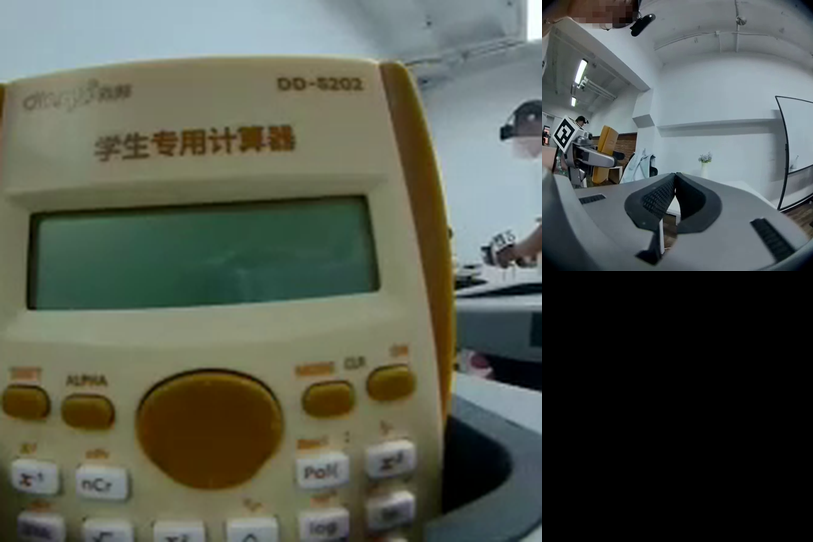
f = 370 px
Of the calculator seen at column 208, row 391 and the surface at column 118, row 30, nearest the camera position is the calculator seen at column 208, row 391.
In the real scene, the surface at column 426, row 336 and the calculator seen at column 208, row 391 are separated by 41 millimeters, point to point.
The surface at column 504, row 21 sits 3378 millimeters from the camera.
In camera coordinates, the surface at column 426, row 336 has a depth of 70 millimeters.
Measured point to point, the surface at column 357, row 109 and the surface at column 306, row 3 are 2599 millimeters apart.
The camera is separated from the surface at column 306, row 3 by 2016 millimeters.
A straight line from the surface at column 118, row 30 to the surface at column 504, row 21 would be 4587 millimeters long.
